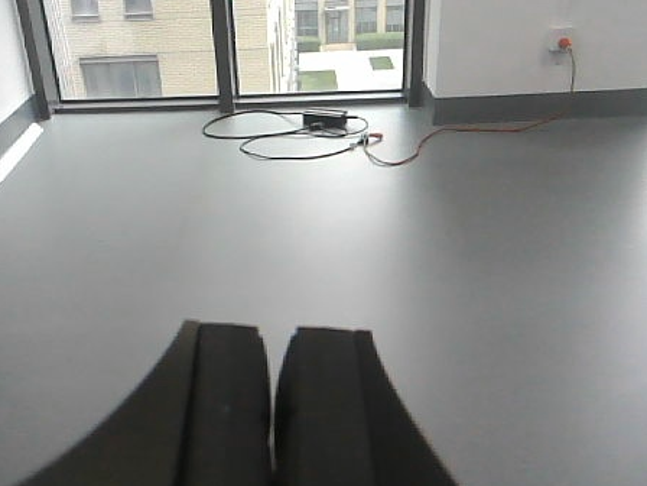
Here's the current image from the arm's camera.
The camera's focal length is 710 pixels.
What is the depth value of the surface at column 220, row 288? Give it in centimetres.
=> 183 cm
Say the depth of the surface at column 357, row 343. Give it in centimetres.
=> 12 cm
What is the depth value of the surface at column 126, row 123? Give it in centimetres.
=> 313 cm
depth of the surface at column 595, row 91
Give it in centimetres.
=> 291 cm
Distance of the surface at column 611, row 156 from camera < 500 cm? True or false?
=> true
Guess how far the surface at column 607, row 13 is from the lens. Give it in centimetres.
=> 291 cm
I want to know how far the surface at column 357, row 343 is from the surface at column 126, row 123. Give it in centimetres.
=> 318 cm
